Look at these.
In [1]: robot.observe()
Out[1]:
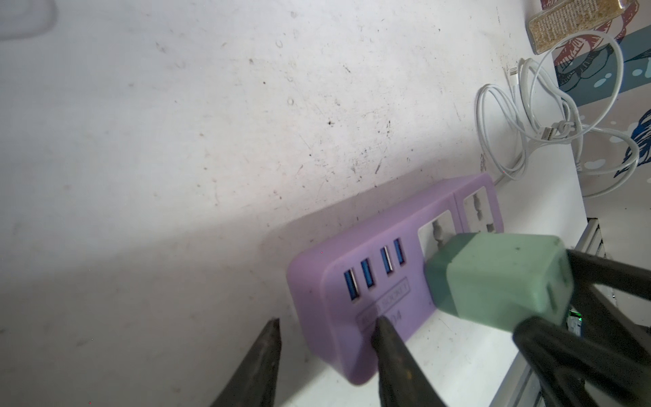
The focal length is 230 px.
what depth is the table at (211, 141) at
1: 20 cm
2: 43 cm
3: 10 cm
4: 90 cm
3
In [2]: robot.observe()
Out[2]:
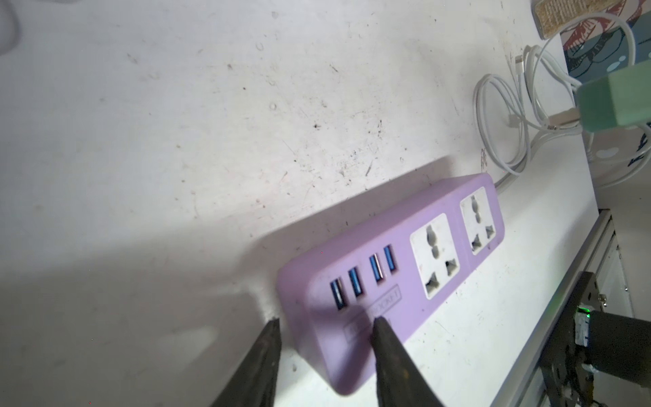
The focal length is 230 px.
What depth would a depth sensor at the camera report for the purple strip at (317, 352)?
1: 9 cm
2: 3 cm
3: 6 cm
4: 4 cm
1
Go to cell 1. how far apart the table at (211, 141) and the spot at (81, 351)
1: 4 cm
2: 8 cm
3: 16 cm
2
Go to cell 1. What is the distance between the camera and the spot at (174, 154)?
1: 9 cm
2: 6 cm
1
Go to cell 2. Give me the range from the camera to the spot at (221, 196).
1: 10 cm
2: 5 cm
1
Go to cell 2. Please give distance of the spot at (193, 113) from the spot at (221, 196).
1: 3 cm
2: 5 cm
1
